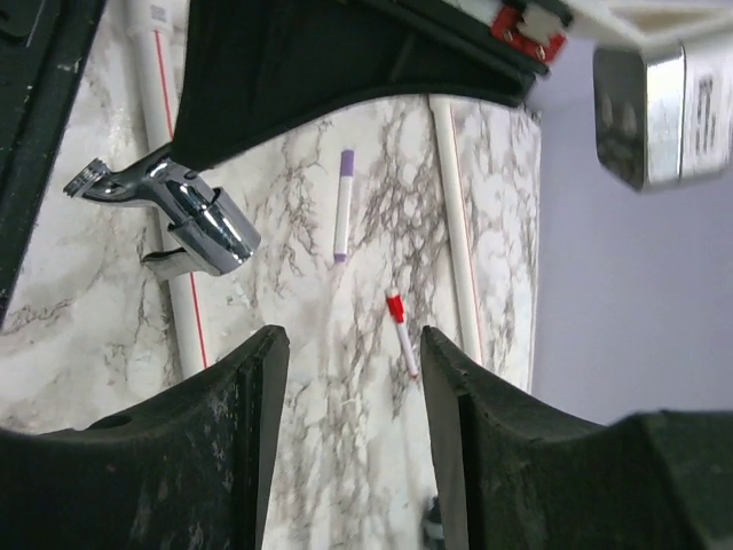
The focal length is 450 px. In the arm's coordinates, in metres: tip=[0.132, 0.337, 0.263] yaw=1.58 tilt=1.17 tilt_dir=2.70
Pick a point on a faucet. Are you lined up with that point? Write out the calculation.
Faucet: at (218, 240)
Where the gripper would land, going straight down: (117, 334)
Offset right in the picture ≈ -0.016 m (measured parallel to the ground, though from here the point appears right of the landing spot)
Offset up in the picture ≈ 0.040 m
Picture right, in the arm's axes = (cos(yaw), sin(yaw)) = (cos(1.58), sin(1.58)) = (-0.009, 1.000)
Picture up, in the arm's axes = (-sin(yaw), cos(yaw)) = (-1.000, -0.009)
Move = offset right × picture right + offset up × picture up = -0.016 × (-0.009, 1.000) + 0.040 × (-1.000, -0.009) = (-0.040, -0.016) m
Goal = tip + move = (0.132, 0.337) + (-0.040, -0.016) = (0.092, 0.321) m
Length of the move = √((-0.040)² + (-0.016)²) = 0.043 m
Lined up (within 0.02 m)? 0.043 ≥ 0.02, so no
